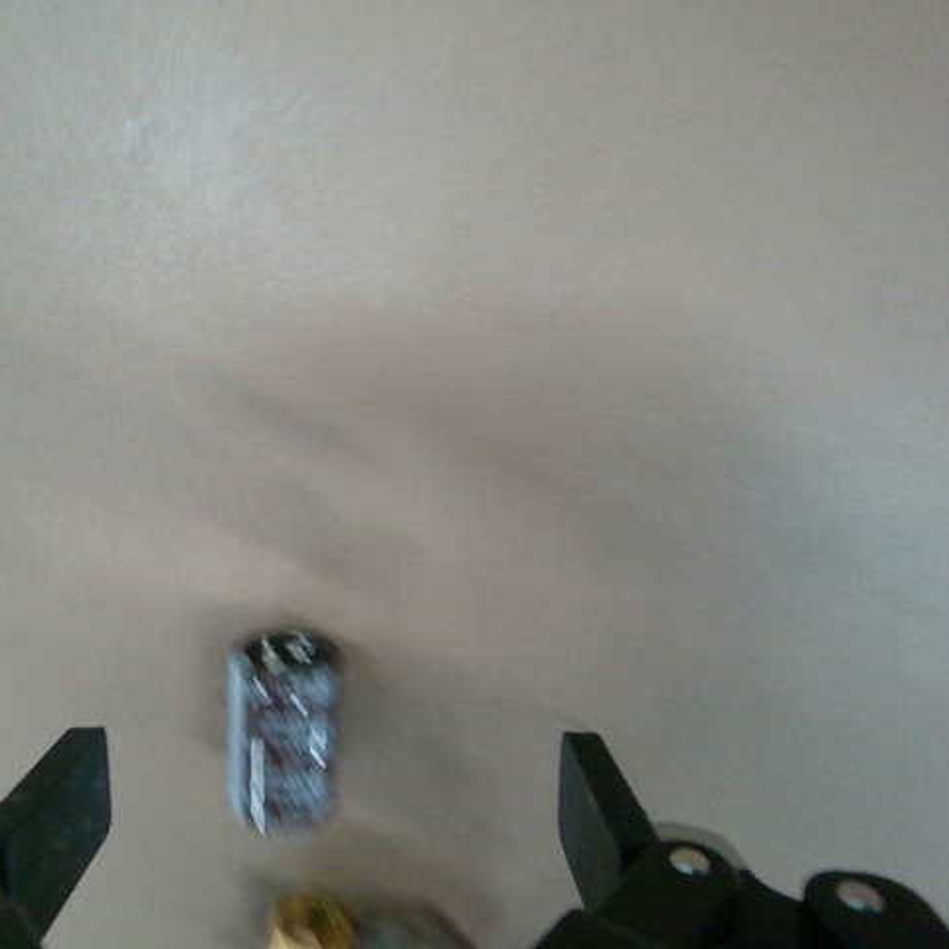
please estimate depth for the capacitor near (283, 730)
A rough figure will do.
8 in
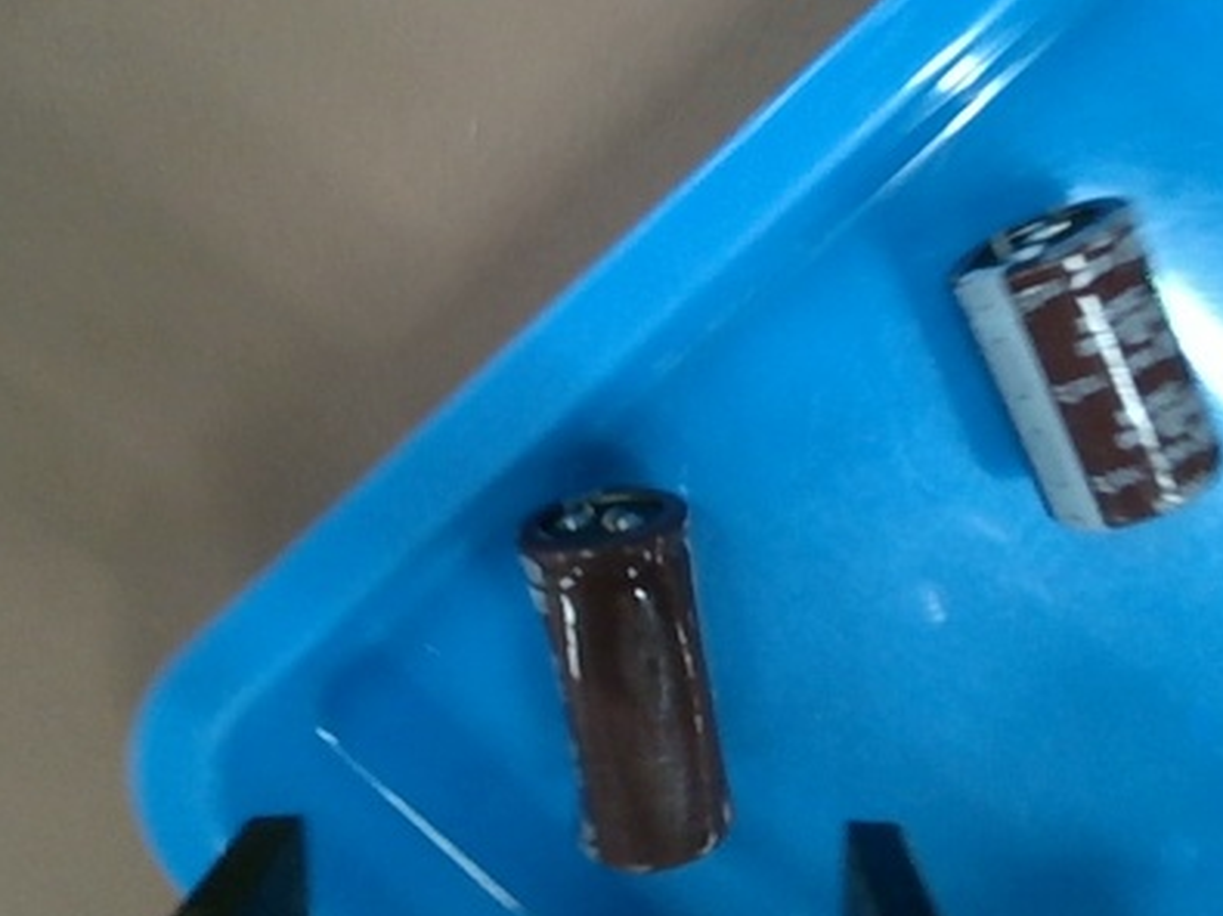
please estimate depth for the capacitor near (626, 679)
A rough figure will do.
8 in
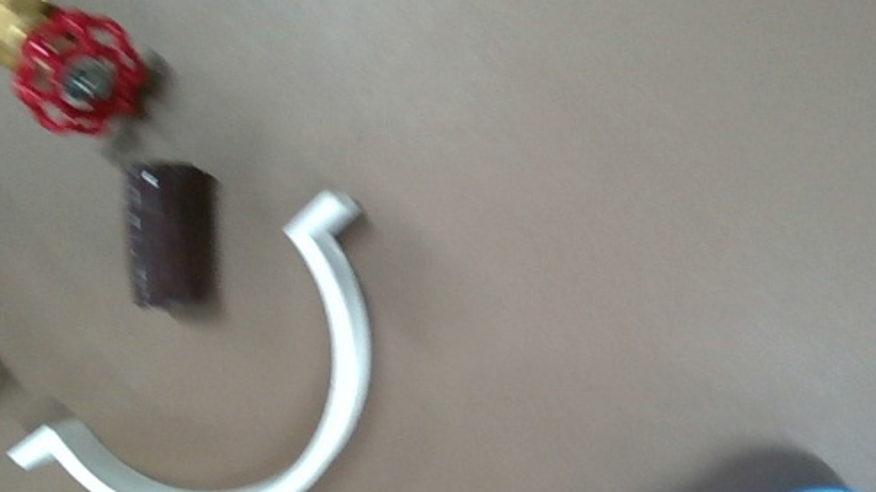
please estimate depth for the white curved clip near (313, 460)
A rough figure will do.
12 in
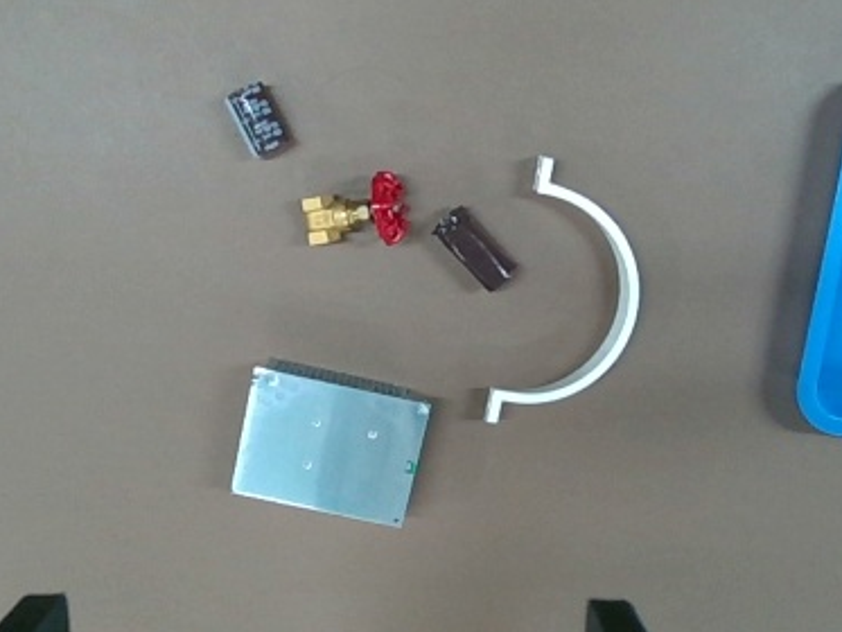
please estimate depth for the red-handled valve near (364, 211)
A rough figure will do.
25 in
